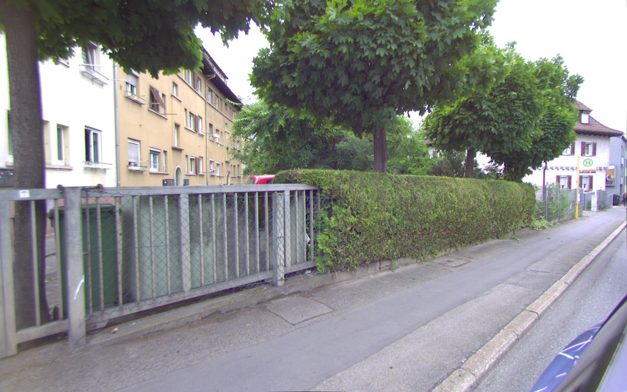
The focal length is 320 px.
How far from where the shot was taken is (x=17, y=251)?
100 inches

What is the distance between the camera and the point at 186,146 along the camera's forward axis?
69.9 feet

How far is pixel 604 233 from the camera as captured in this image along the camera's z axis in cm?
1152

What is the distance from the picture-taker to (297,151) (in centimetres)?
1378

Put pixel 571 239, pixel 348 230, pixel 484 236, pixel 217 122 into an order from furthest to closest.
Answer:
pixel 217 122
pixel 571 239
pixel 484 236
pixel 348 230

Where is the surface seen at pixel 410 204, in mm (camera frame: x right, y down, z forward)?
(1756, 204, 5623)

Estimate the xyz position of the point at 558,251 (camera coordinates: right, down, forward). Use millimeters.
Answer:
(5885, 1346, 7662)

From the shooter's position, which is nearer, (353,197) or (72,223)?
(72,223)

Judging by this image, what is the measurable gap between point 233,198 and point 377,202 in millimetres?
2307

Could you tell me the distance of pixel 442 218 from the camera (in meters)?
6.43

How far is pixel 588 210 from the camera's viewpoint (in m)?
23.3

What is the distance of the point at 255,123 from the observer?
1295 centimetres

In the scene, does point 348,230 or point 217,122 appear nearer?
point 348,230

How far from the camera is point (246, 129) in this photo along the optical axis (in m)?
13.4

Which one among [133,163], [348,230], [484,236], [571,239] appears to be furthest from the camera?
[133,163]

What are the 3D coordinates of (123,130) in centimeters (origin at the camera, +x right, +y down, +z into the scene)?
(-763, -243, 1330)

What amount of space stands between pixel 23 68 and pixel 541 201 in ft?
48.9

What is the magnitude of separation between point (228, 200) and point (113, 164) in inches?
438

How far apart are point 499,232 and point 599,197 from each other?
2282cm

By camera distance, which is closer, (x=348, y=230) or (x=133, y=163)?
(x=348, y=230)

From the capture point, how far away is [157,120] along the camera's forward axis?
657 inches

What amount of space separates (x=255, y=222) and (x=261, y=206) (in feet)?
0.72

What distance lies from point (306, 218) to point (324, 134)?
8.91 meters
